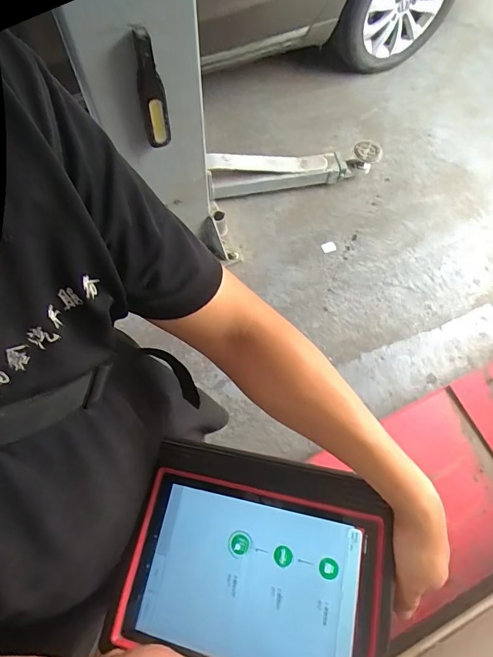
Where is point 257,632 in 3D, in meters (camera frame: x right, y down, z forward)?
(0.010, 0.283, 0.364)

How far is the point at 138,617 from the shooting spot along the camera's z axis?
1.261ft

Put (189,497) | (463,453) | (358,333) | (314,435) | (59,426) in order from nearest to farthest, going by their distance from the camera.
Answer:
1. (59,426)
2. (314,435)
3. (189,497)
4. (463,453)
5. (358,333)

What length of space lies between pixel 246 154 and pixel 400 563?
153.6cm

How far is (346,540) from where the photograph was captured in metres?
0.376

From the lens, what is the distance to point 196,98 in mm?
981

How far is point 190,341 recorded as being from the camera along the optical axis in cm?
35.1

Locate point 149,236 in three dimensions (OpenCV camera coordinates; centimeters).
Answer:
(-6.2, -6.0, 25.3)

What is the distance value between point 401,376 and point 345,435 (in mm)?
1218

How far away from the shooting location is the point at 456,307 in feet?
5.205

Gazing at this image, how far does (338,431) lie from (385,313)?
51.89 inches

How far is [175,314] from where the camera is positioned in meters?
0.291

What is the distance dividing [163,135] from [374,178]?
117.4cm

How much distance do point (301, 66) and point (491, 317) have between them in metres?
1.514

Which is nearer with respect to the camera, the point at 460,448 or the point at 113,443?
the point at 113,443

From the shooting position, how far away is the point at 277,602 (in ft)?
1.219

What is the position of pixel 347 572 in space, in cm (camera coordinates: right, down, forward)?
(9.5, 22.9, 36.7)

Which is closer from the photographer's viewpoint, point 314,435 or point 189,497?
point 314,435

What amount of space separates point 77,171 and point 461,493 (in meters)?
1.372

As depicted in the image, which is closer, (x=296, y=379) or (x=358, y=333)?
(x=296, y=379)

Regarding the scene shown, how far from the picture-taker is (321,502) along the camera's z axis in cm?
38.9

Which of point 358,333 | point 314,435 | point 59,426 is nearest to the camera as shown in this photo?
point 59,426

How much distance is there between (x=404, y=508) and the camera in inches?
13.55
